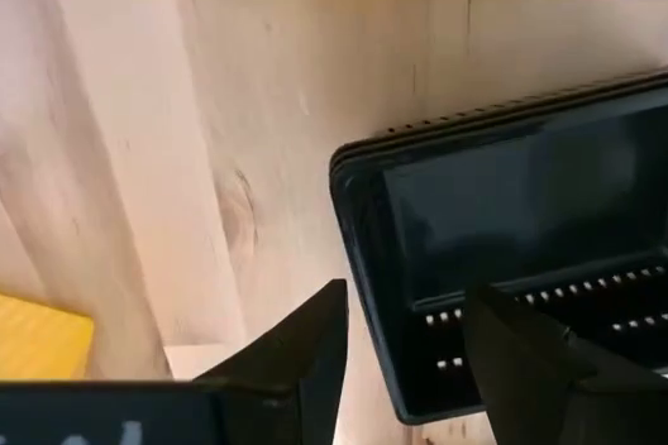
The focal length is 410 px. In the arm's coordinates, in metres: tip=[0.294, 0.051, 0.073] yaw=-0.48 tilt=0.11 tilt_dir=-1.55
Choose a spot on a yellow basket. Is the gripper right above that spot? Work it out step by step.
Yellow basket: pixel (29, 339)
Where the gripper would land: (387, 187)
Gap right in the image ≈ -0.163 m
Gap up in the image ≈ -0.063 m
Image right, in the arm's axes = (cos(yaw), sin(yaw)) = (cos(-0.48), sin(-0.48)) = (0.887, -0.462)
Image up, in the arm's axes = (-sin(yaw), cos(yaw)) = (0.462, 0.887)
Move = gap right × image right + gap up × image up = -0.163 × (0.887, -0.462) + (-0.063) × (0.462, 0.887) = (-0.174, 0.019) m
New position = tip + move = (0.294, 0.051) + (-0.174, 0.019) = (0.120, 0.070) m
Distance to move = √((-0.174)² + 0.019²) = 0.175 m
Lined up (within 0.02 m)? 0.175 ≥ 0.02, so no
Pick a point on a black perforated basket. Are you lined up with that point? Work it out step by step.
Black perforated basket: pixel (583, 196)
Where the gripper would land: (387, 187)
Gap right in the image ≈ 0.091 m
Gap up in the image ≈ -0.008 m
Image right, in the arm's axes = (cos(yaw), sin(yaw)) = (cos(-0.48), sin(-0.48)) = (0.887, -0.462)
Image up, in the arm's axes = (-sin(yaw), cos(yaw)) = (0.462, 0.887)
Move = gap right × image right + gap up × image up = 0.091 × (0.887, -0.462) + (-0.008) × (0.462, 0.887) = (0.077, -0.049) m
New position = tip + move = (0.294, 0.051) + (0.077, -0.049) = (0.371, 0.002) m
Distance to move = √(0.077² + (-0.049)²) = 0.091 m
Lined up (within 0.02 m)? 0.091 ≥ 0.02, so no
